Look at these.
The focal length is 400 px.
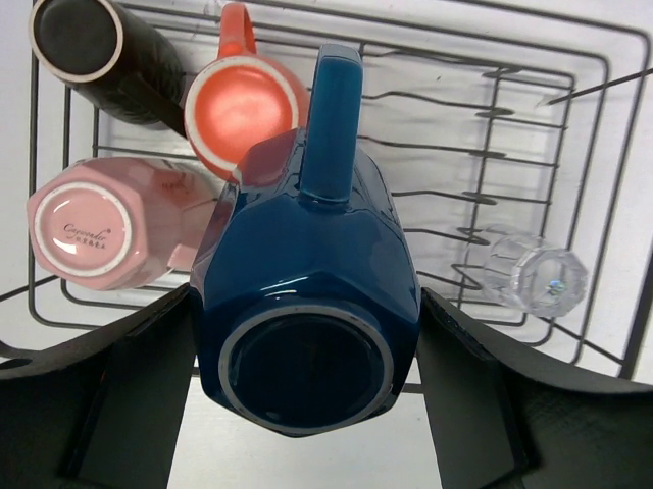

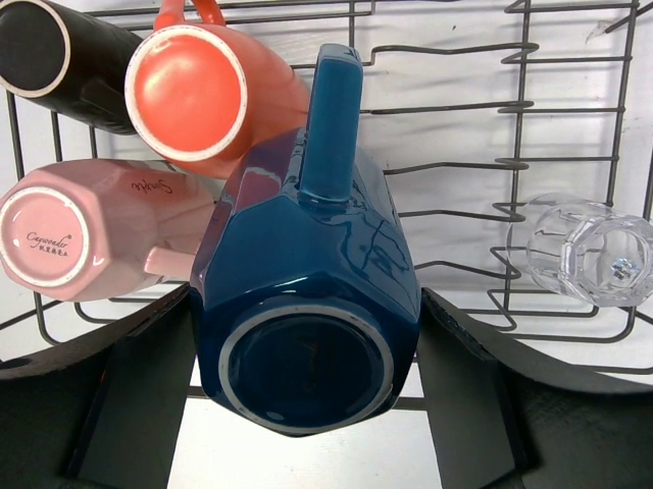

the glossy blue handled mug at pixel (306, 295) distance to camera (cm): 9.8
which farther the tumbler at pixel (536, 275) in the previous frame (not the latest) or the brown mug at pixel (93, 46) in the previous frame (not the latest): tumbler
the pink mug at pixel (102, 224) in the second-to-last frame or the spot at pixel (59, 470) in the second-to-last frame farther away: pink mug at pixel (102, 224) in the second-to-last frame
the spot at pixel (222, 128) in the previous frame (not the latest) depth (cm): 20.2
